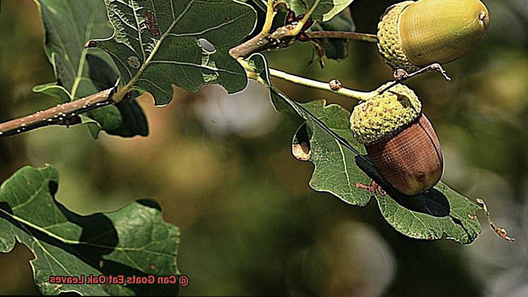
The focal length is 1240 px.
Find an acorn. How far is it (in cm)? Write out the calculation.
Position in the image: (399, 139)
Edge pixels: (374, 95), (426, 189)
Apparent size = √((426 - 374)² + (189 - 95)²) = 107 px
Actual size ≈ 2.7 cm
Distance from the camera = focal length × actual size / apparent size = 1240 × 2.7 / 107 = 31.3 cm
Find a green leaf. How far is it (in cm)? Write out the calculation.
Position in the image: (362, 172)
Edge pixels: (249, 62), (470, 241)
Apparent size = √((470 - 249)² + (241 - 62)²) = 284 px
Actual size ≈ 7.2 cm
Distance from the camera = focal length × actual size / apparent size = 1240 × 7.2 / 284 = 31.4 cm
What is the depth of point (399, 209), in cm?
30.7
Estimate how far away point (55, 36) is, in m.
0.392
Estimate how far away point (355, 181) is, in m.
0.305
